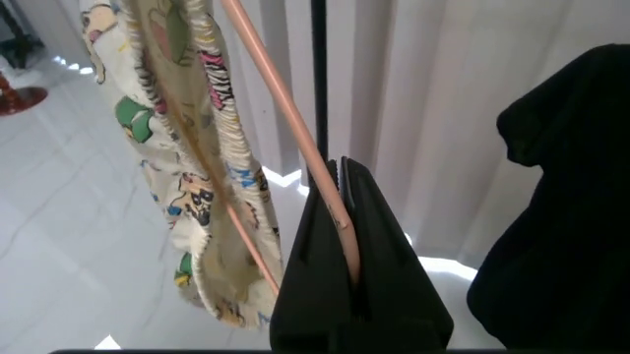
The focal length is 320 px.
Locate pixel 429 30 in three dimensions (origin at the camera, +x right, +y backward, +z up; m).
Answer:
(0.268, -0.727, 0.333)

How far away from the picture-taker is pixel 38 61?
8.106 feet

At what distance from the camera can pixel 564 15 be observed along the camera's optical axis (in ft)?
1.875

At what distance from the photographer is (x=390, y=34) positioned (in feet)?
2.618

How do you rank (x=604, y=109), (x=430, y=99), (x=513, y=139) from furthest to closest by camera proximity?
(x=430, y=99) → (x=513, y=139) → (x=604, y=109)

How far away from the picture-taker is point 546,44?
24.24 inches

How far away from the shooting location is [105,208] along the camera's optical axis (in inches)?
57.98

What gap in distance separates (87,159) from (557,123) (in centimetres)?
201.1

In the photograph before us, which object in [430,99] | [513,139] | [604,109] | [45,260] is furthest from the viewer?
[45,260]

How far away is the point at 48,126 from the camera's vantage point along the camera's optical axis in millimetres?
1897

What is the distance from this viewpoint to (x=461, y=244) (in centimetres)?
109.3

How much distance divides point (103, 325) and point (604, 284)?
4.488ft

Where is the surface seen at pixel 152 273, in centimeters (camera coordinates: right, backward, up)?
(-63.8, -125.3, -38.8)

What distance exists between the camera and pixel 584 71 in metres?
0.425

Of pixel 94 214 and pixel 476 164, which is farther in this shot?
pixel 94 214

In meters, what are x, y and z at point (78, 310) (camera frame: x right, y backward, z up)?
(-0.848, -1.134, -0.486)

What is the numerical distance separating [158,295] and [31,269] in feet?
1.781

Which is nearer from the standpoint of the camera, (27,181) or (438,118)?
(438,118)

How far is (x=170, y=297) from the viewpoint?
118.8cm

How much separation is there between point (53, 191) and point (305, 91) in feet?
4.496

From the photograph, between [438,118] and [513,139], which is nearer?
[513,139]

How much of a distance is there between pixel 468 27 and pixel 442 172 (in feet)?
1.357

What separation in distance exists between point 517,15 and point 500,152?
337mm
